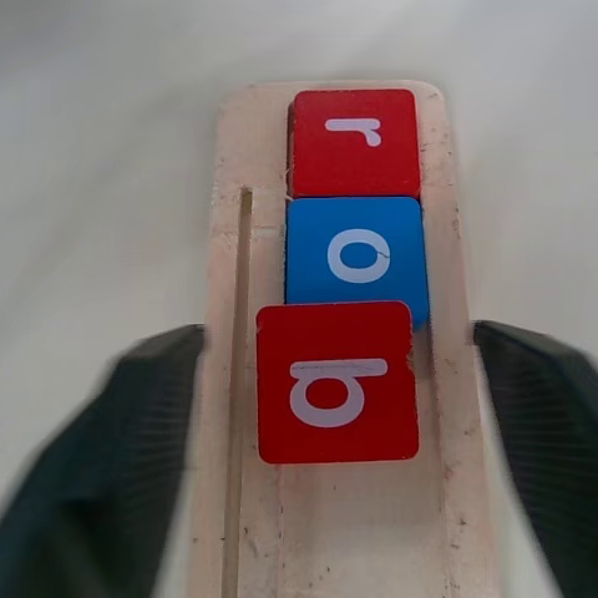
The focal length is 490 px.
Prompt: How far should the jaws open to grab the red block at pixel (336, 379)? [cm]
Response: ~3.1 centimeters

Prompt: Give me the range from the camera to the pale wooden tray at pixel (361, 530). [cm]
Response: ~10.0 centimeters

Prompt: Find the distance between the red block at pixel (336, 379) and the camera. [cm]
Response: ~9.6 centimeters

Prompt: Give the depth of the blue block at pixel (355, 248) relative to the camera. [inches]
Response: ~4.3 inches

